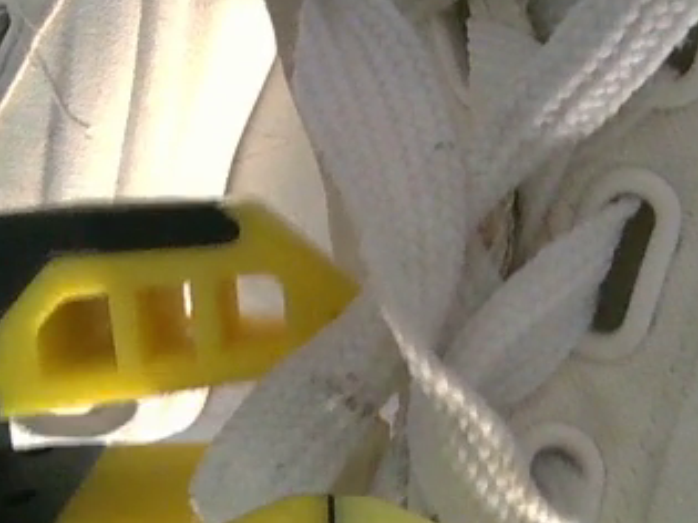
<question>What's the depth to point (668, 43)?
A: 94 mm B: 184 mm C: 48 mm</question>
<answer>A: 94 mm</answer>
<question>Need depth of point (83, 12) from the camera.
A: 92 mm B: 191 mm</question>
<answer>B: 191 mm</answer>
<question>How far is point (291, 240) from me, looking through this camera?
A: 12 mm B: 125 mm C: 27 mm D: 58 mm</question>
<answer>B: 125 mm</answer>
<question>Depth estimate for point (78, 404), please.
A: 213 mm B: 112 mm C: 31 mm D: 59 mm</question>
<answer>B: 112 mm</answer>
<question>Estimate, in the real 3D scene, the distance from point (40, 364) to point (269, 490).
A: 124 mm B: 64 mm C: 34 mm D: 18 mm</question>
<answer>C: 34 mm</answer>
